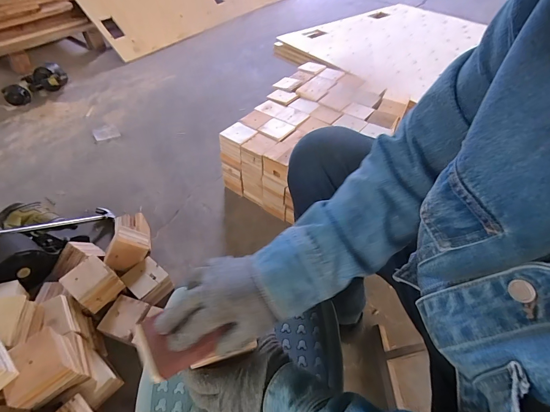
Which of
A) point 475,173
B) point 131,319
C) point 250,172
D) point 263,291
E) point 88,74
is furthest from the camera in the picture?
point 88,74

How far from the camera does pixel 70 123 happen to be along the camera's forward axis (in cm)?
141.3

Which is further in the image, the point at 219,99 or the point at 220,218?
the point at 219,99

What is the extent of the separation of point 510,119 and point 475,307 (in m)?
0.14

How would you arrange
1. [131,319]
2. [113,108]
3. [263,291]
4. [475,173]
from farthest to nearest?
[113,108] → [131,319] → [263,291] → [475,173]

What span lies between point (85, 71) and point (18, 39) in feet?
1.10

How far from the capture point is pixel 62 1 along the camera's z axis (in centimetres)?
160.9

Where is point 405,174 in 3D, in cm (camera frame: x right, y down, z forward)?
(15.3, -3.7, 35.2)

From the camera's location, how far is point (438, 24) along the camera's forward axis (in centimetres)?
174.6

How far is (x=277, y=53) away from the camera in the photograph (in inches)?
65.81

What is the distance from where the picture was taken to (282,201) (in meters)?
0.95

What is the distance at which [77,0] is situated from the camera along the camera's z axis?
1677mm

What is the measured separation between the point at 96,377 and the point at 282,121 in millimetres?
844

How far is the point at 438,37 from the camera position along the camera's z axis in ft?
5.34

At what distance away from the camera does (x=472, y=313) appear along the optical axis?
9.41 inches

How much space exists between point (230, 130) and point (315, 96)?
377mm

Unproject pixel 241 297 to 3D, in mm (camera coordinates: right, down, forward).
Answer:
(-38, 103, 337)

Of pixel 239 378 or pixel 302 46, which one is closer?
pixel 239 378

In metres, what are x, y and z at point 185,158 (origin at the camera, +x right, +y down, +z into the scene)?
(-0.378, -0.198, 1.260)

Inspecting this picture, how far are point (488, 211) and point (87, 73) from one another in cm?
203.3

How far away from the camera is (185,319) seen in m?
0.36

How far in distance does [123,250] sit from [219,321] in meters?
0.58
